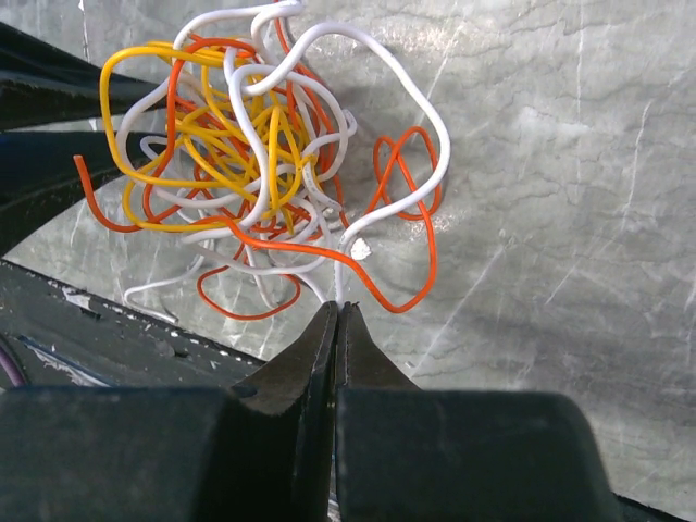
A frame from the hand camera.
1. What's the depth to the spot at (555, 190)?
14.4 cm.
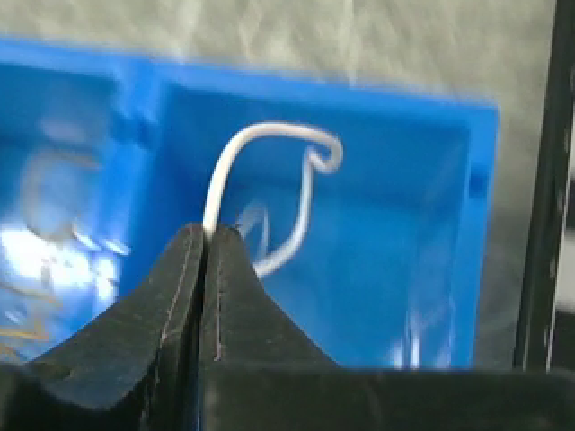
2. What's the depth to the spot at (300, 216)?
39.5 cm.
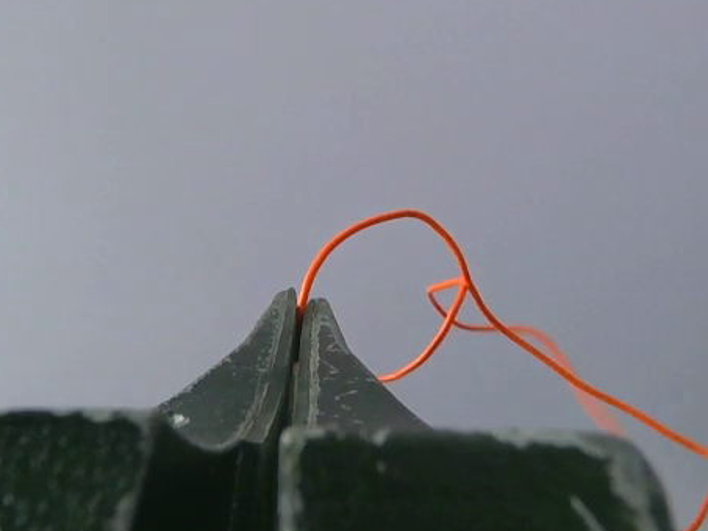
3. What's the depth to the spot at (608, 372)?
77.6 cm.
